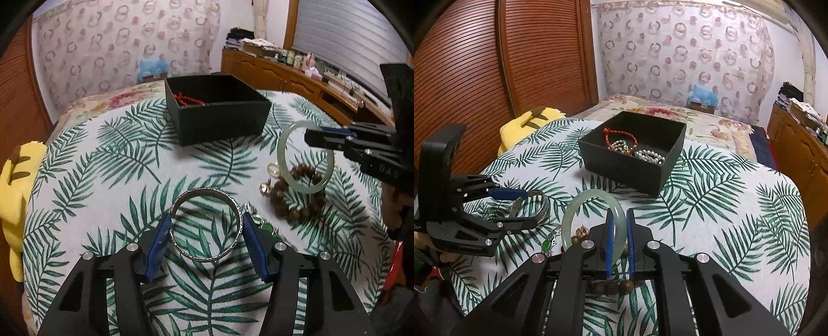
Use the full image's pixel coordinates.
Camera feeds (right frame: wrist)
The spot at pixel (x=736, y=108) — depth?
1.451 meters
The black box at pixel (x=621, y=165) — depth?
0.204 meters
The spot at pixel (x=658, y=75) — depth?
1.703 meters
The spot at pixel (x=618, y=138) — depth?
0.311 meters
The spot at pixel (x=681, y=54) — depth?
1.396 meters
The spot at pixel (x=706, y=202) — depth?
0.192 meters
